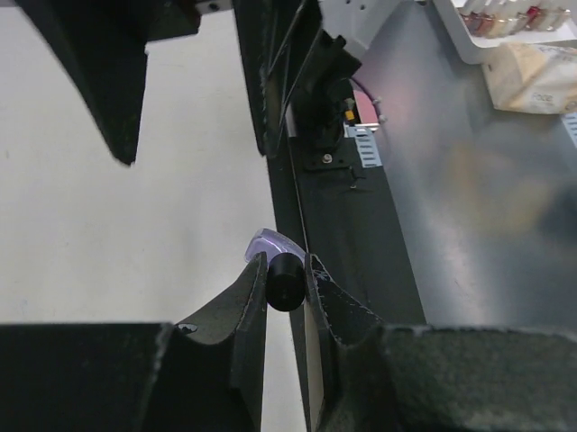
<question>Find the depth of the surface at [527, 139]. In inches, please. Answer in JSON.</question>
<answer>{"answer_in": 22.4}</answer>
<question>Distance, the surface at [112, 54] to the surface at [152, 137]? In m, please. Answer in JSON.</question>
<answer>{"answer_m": 0.332}</answer>
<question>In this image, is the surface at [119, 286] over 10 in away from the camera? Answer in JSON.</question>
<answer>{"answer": true}</answer>
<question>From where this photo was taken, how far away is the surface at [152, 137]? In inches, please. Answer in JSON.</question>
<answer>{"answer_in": 19.7}</answer>
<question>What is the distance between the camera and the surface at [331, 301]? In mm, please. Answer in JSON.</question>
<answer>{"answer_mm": 94}</answer>
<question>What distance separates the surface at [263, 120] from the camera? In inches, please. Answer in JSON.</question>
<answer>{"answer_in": 6.4}</answer>
